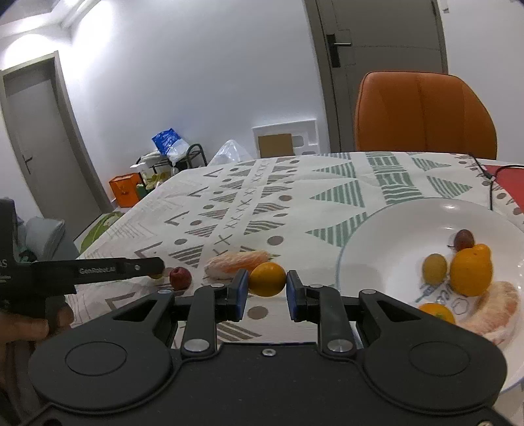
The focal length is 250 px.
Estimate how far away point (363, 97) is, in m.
0.560
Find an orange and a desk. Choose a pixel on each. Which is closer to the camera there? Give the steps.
Orange: pixel (267, 279), depth ~ 12.6 cm
Desk: pixel (295, 190), depth ~ 35.7 cm
Compare the depths: 12.6 < 35.7
Closer: orange
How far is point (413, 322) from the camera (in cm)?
6.0
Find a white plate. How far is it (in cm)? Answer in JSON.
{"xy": [393, 216], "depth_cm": 21.8}
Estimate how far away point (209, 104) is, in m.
1.651
